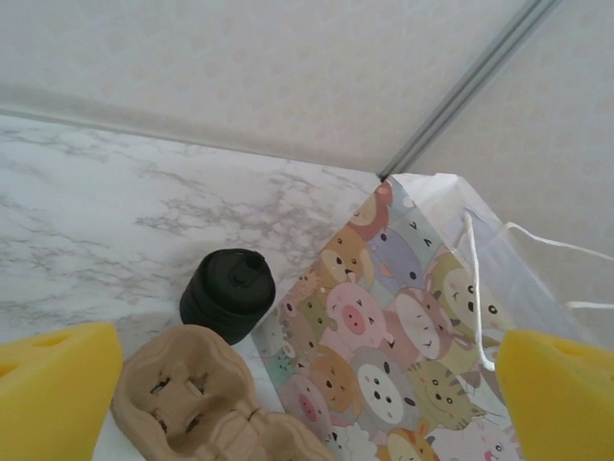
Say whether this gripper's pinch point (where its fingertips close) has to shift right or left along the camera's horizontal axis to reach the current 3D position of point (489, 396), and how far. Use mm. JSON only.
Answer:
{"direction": "right", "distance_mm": 119}

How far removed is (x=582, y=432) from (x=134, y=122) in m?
0.627

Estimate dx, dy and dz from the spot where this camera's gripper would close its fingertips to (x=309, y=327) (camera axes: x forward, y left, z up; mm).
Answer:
(268, -3, -66)

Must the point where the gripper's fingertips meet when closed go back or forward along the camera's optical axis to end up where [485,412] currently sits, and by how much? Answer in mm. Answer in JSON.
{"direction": "forward", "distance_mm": 151}

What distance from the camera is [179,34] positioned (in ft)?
1.611

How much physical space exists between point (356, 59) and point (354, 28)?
0.056 m

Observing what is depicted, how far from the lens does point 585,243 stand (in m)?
0.618

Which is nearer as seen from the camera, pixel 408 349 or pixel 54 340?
pixel 54 340

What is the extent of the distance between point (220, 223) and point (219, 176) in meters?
0.100

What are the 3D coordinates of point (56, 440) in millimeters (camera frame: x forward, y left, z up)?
(73, 49, -42)

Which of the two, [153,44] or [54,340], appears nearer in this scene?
[54,340]

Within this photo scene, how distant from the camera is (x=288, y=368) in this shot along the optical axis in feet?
1.303

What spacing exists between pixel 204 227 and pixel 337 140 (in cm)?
37.8

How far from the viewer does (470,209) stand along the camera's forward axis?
0.341m

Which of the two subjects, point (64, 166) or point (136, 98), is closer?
point (64, 166)

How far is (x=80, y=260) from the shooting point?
39.8 centimetres

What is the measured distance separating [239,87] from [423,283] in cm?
45.7

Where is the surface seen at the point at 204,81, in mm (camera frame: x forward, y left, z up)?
(560, 151, 221)

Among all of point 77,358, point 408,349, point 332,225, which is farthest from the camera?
point 332,225

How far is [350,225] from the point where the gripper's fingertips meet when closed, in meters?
0.220

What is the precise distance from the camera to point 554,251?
654 millimetres

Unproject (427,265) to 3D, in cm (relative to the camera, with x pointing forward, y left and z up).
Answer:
(26.3, -8.5, -2.6)

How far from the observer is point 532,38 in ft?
2.251

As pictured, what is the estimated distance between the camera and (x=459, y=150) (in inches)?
31.59

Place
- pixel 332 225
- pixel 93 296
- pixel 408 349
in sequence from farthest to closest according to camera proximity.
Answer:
pixel 332 225 > pixel 93 296 > pixel 408 349

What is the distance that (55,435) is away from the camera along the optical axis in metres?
0.073

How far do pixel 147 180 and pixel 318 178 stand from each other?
33.5 cm
